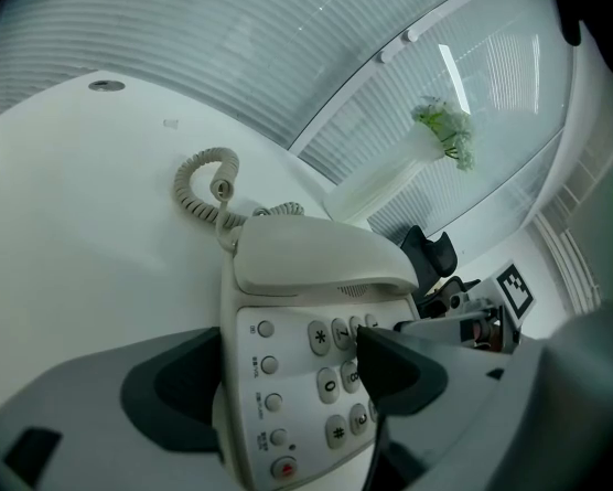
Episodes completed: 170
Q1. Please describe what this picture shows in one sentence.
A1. A wide-angle view shows a gripper positioned over a pale corded telephone on a white table, with a white vase of greenery and translucent ribbed panels in the background.

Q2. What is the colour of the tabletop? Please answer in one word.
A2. White

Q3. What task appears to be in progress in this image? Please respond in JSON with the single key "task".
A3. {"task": "reaching toward a desk telephone with a gripper"}

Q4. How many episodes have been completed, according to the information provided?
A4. A total of 170 episodes have been completed.

Q5. Give me the range from the camera to the keypad at (336, 359). I need it in m.
A5. Roughly 0.100 m

Q6. More than 1.8 m between the camera and the point at (441, 274)?
A6. No

